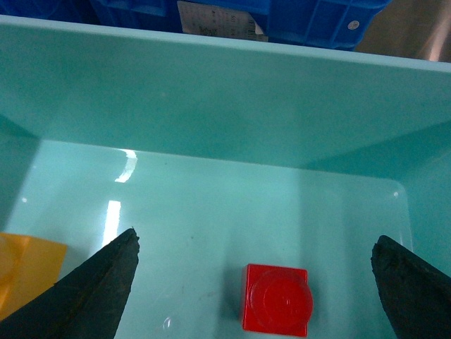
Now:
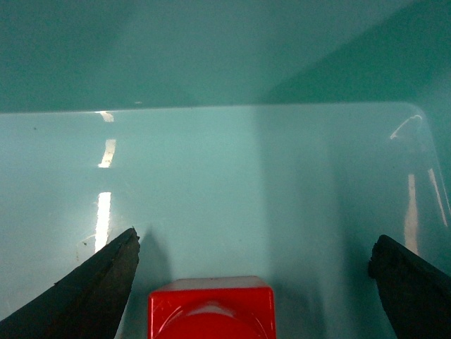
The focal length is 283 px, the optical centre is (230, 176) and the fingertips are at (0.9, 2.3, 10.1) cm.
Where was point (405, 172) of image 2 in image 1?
[389, 220]
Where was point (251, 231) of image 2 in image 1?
[291, 245]
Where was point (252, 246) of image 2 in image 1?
[290, 254]
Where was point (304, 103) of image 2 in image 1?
[328, 171]
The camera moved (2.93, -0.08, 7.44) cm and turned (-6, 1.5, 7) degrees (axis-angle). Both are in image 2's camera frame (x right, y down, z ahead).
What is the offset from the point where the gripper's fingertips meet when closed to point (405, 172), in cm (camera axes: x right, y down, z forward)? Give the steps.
In image 1: (389, 220)
Lens distortion: small
Corrected for the turn = (389, 220) rotated by (6, -1.5, -7) degrees = (381, 171)
Shift in x = 381 - 405 = -24 px
Pixels from centre = 381 - 230 = 151 px
Depth = (focal length * move right - pixels from centre * move ahead) / shift = (283 * 2.93 - 151 * 7.44) / (-24) = (829.19 - 1123.44) / (-24) = -294.25 / (-24) = 12.3 cm
Right of the camera = (x - centre x) * depth / focal length = (405 - 230) * 12.3 / 283 = 7.6 cm
Down from the camera = (y - centre y) * depth / focal length = (172 - 176) * 12.3 / 283 = -0.2 cm
From the fingertips = (right, down, depth) - fingertips = (7.6, -0.2, 12.3) - (0.9, 2.3, 10.1) = (6.7, -2.5, 2.2) cm
Is that point where the fingertips would close? no
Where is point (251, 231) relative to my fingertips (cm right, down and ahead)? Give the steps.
In image 1: (291, 245)
Lens distortion: small
Corrected for the turn = (291, 245) rotated by (6, -1.5, -7) degrees = (288, 207)
Shift in x = 288 - 251 = 37 px
Pixels from centre = 288 - 230 = 58 px
Depth = (focal length * move right - pixels from centre * move ahead) / shift = (283 * 2.93 - 58 * 7.44) / 37 = (829.19 - 431.52) / 37 = 397.67 / 37 = 10.7 cm
Right of the camera = (x - centre x) * depth / focal length = (251 - 230) * 10.7 / 283 = 0.8 cm
Down from the camera = (y - centre y) * depth / focal length = (231 - 176) * 10.7 / 283 = 2.1 cm
From the fingertips = (right, down, depth) - fingertips = (0.8, 2.1, 10.7) - (0.9, 2.3, 10.1) = (-0.1, -0.2, 0.6) cm
Is that point where the fingertips would close? maybe
